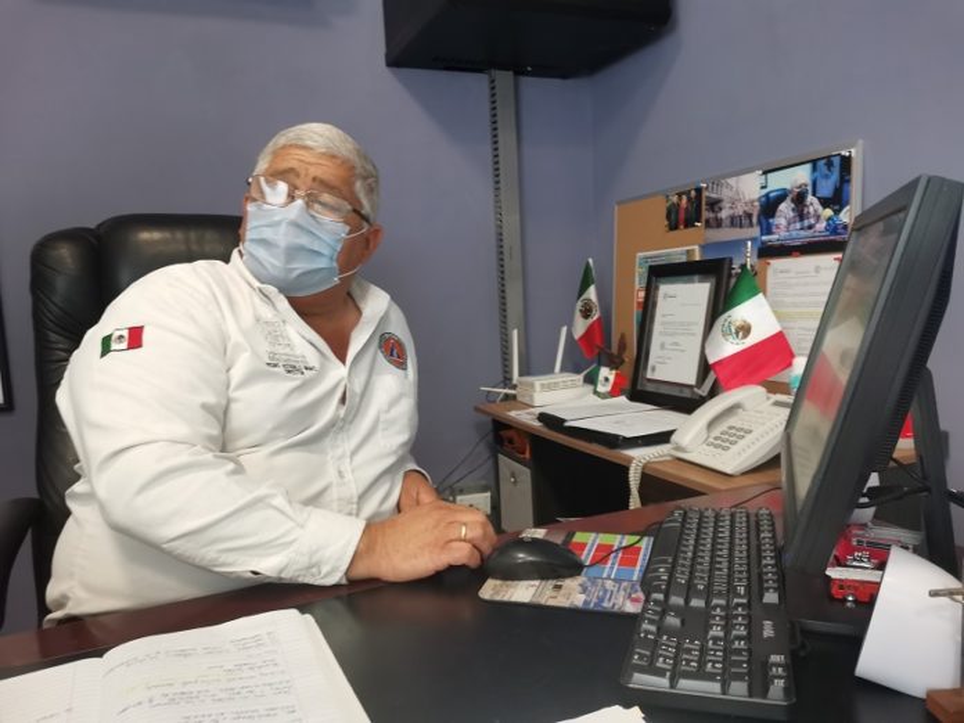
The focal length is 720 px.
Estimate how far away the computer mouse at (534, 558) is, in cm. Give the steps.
Edge pixels: (483, 563), (583, 563)
Physical size: about 12.0 cm
Apparent size = 583 - 483 = 100 px
Depth = focal length * physical size / apparent size = 720 * 12.0 / 100 = 86.4 cm
